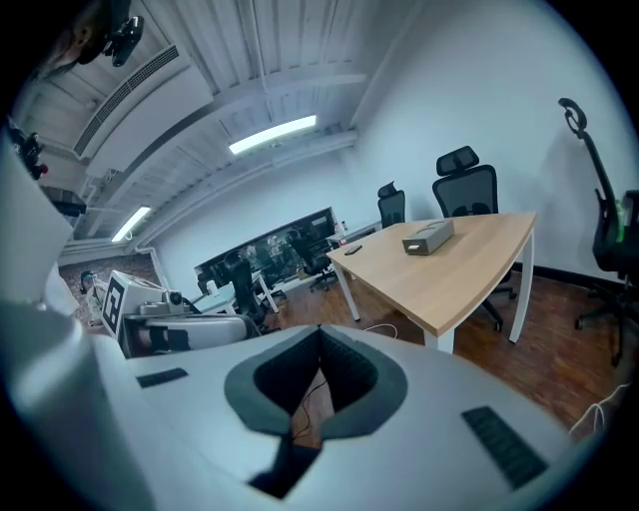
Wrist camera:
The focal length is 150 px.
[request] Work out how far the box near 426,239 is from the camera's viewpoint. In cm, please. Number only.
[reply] 47
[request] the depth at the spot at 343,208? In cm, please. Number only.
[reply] 323
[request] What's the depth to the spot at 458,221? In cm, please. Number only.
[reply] 66
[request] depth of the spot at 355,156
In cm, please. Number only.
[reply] 281
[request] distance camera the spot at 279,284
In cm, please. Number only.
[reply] 347
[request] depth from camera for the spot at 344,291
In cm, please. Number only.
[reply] 143
